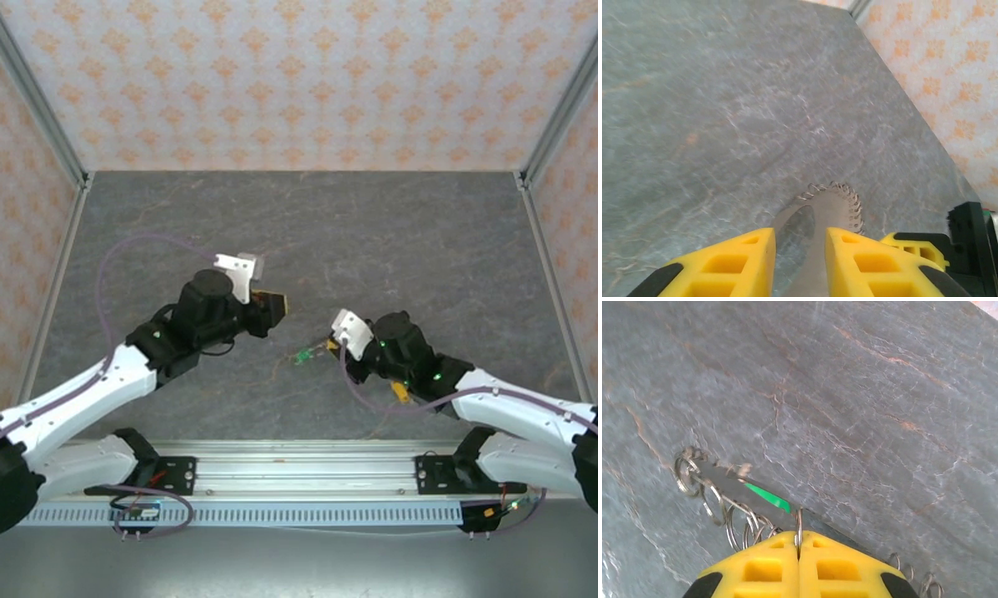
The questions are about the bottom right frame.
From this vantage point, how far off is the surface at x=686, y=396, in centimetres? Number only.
26.0

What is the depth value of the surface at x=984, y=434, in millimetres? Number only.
298

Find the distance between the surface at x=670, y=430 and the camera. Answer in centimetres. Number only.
23.7

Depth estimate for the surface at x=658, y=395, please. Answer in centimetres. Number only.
25.6

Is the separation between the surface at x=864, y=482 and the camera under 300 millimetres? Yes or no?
yes

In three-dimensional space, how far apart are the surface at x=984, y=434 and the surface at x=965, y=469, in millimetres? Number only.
66

